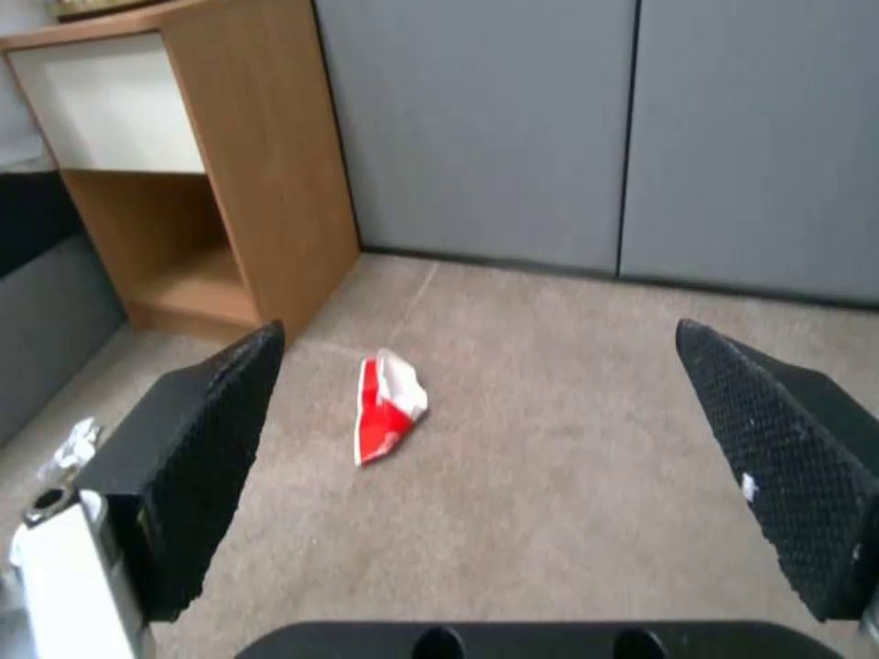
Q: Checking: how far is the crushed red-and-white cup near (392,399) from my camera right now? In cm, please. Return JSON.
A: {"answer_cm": 67.1}
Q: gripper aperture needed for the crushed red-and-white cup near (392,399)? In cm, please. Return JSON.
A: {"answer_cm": 10.6}
